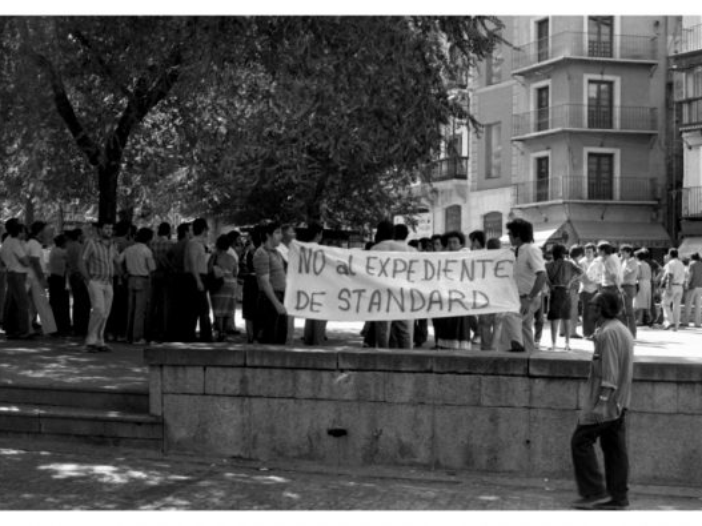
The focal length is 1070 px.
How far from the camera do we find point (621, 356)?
7607 millimetres

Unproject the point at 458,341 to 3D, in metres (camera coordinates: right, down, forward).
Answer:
(1.35, 0.98, 13.45)

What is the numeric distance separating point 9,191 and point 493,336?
15534mm

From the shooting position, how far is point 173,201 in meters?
37.1

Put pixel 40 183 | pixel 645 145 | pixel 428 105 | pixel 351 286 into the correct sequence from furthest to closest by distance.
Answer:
pixel 645 145 → pixel 40 183 → pixel 428 105 → pixel 351 286

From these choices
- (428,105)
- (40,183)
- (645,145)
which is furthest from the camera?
(645,145)

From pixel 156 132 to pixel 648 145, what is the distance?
2992cm

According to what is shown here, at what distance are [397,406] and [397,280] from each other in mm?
1858

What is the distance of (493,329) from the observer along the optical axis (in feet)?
45.9

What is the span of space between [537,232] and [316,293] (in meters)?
36.8

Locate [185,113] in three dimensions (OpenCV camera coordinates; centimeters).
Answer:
(-307, -277, 1989)

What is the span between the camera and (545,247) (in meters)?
42.2

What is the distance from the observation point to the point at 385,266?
10.9m

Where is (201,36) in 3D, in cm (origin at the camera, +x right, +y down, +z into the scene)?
(-150, -228, 1080)

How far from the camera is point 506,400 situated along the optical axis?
9047mm

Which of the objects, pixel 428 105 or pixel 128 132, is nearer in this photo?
pixel 428 105

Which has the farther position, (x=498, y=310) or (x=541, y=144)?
(x=541, y=144)

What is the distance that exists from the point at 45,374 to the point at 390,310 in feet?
12.6

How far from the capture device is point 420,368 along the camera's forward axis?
9222 millimetres

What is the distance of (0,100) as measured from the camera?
17.0 meters

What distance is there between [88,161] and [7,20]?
9307 millimetres

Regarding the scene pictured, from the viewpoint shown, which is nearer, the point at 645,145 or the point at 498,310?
the point at 498,310

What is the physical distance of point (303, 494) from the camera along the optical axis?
821cm
